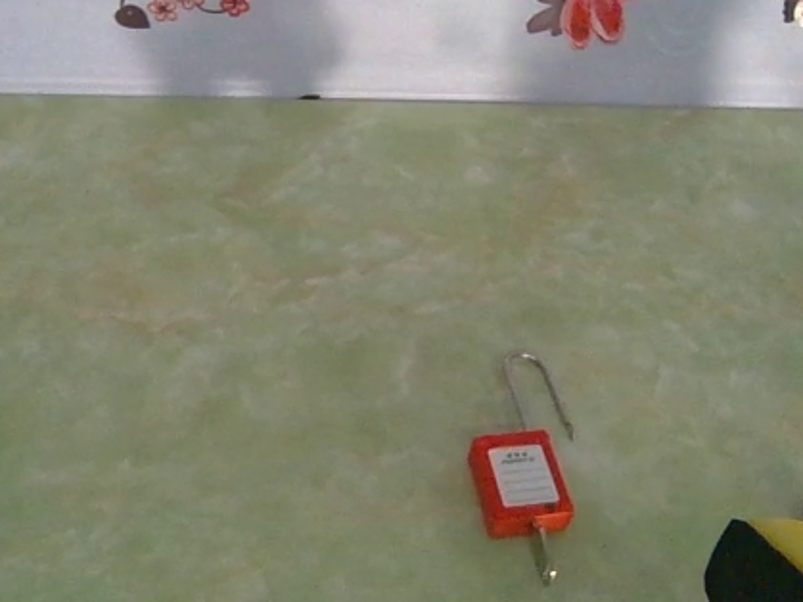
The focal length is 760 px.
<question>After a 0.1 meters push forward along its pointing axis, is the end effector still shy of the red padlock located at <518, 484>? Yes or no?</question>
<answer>yes</answer>
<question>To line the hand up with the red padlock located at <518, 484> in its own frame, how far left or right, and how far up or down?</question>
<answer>right 7.8 centimeters, down 18.9 centimeters</answer>
